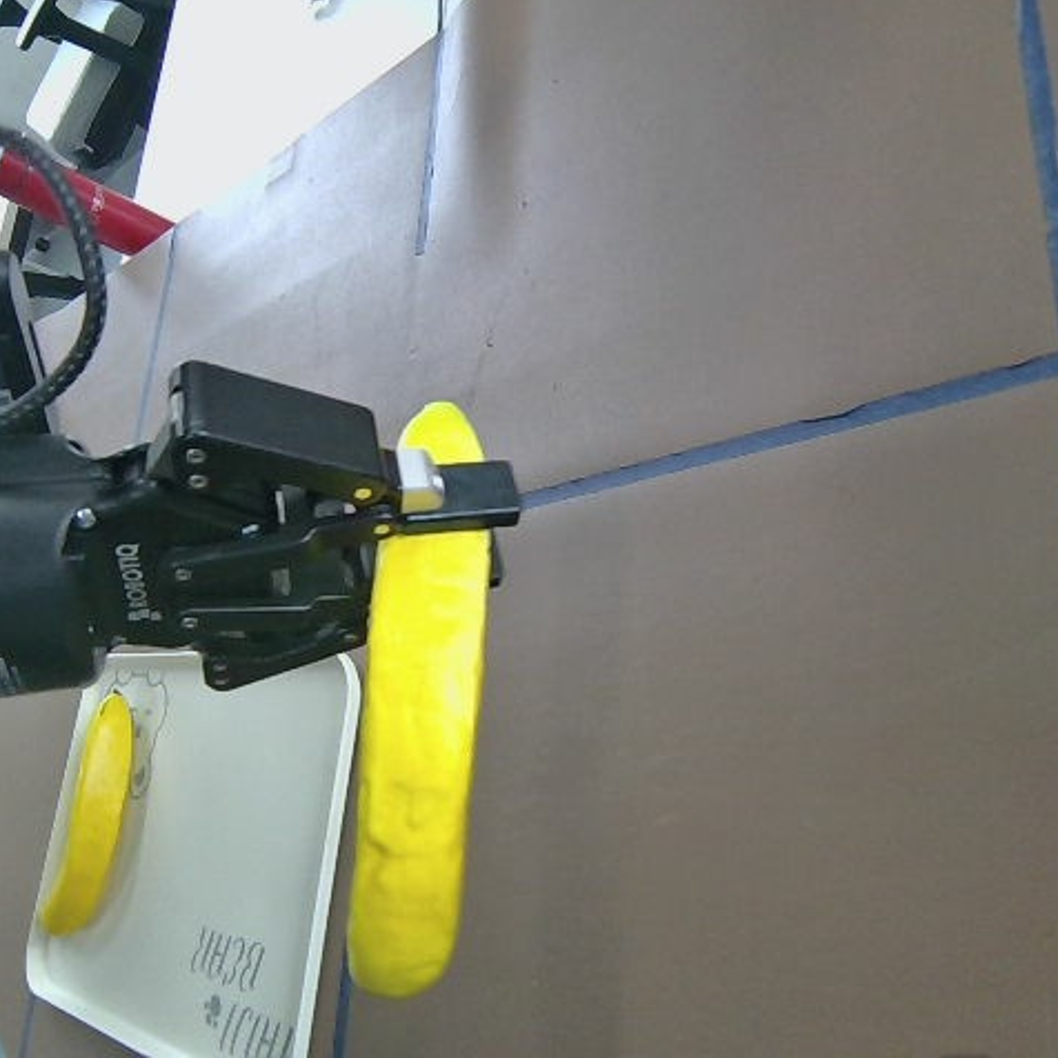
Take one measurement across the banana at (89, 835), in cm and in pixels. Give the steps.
Real size ≈ 17.6 cm
Opposite edges: (65, 935), (124, 700)
Apparent size = √((124 − 65)² + (935 − 700)²) = 242 px
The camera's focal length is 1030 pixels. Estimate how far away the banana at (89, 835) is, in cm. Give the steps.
Distance = focal length × real size ÷ apparent size = 1030 × 17.6 ÷ 242 = 74.9 cm
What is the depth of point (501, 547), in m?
0.574
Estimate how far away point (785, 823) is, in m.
0.413
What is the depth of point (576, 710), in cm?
50.5
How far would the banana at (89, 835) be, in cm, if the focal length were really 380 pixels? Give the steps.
Distance = focal length × real size ÷ apparent size = 380 × 17.6 ÷ 242 = 27.6 cm
